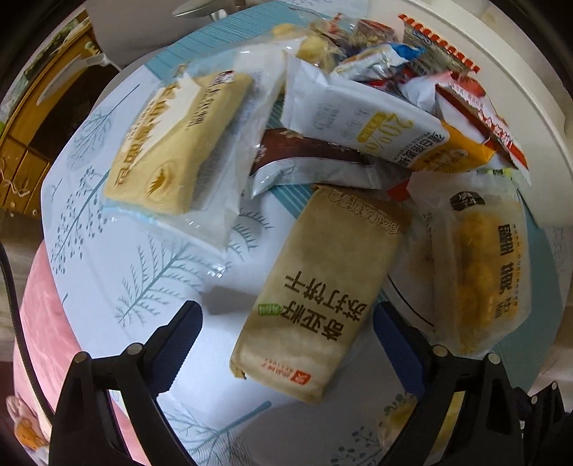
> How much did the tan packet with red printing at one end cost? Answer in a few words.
Can't tell from the photo
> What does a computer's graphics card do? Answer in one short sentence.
It produces the images shown on the screen.
> Estimate, in the real 3D scene, the distance from the brown packet at (308,157) to the white packet at (365,122).
1.4 inches.
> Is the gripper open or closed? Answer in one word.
Open
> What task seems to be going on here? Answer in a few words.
Picking up a snack packet
> Compute the depth of the tan cracker packet at (315,293) in camera coordinates.
4.1 inches.
